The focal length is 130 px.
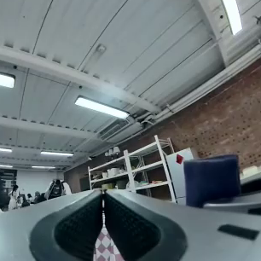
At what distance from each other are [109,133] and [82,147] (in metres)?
1.597

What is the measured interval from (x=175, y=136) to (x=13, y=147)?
5.168 m

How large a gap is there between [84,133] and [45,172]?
268.5cm

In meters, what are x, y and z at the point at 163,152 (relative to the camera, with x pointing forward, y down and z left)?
(2.759, 0.478, -0.702)

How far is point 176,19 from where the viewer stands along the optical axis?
58.72 inches

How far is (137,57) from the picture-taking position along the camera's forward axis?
1965mm

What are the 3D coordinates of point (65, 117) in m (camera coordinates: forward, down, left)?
(2.922, -0.310, 1.621)

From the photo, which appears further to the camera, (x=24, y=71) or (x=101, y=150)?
(x=101, y=150)

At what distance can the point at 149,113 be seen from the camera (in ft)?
11.121

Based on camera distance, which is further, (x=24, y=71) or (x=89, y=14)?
(x=24, y=71)

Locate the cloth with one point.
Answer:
(213,180)

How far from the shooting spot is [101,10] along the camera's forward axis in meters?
1.161

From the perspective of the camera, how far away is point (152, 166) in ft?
9.691

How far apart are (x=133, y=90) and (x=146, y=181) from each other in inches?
94.67

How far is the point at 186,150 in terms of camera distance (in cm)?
243.8

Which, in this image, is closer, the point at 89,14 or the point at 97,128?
the point at 89,14

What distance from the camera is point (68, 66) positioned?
1705 millimetres

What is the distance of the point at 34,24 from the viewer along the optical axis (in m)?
0.978
